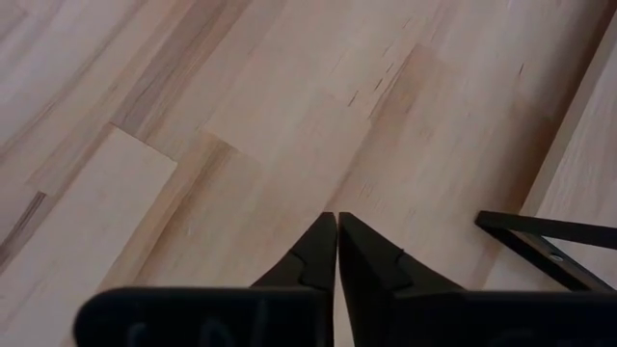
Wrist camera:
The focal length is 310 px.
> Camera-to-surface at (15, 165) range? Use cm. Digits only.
17.1
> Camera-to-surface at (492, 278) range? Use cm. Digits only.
23.6
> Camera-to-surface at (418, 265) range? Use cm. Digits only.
6.8
